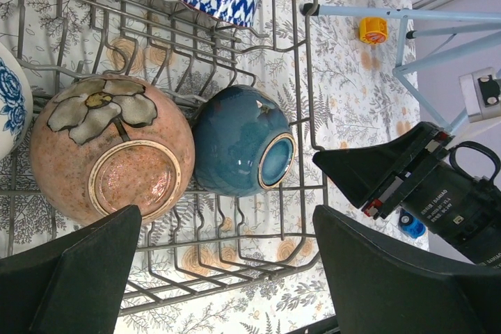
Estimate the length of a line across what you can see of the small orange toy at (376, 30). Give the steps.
Actual span ≈ 5.2 cm
Edges: (360, 30), (387, 30)
Span in pixels = 387 − 360 = 27 px
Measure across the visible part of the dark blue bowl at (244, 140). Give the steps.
Actual span ≈ 11.0 cm
Edges: (242, 85), (246, 195)
Span in pixels = √((246 − 242)² + (195 − 85)²) = 110 px
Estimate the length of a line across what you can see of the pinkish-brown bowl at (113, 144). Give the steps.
Actual span ≈ 11.2 cm
Edges: (30, 151), (193, 148)
Span in pixels = √((193 − 30)² + (151 − 148)²) = 163 px
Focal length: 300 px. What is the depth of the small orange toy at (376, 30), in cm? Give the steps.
Distance from the camera = focal length × actual span / span in pixels = 300 × 5.2 / 27 = 57.8 cm
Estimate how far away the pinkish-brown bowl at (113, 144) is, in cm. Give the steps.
Distance from the camera = focal length × actual span / span in pixels = 300 × 11.2 / 163 = 20.6 cm
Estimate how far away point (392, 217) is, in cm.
61.7
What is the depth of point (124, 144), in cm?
19.8
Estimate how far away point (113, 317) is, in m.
0.115
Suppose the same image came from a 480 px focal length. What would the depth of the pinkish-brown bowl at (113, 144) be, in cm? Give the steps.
Distance from the camera = focal length × actual span / span in pixels = 480 × 11.2 / 163 = 33.0 cm
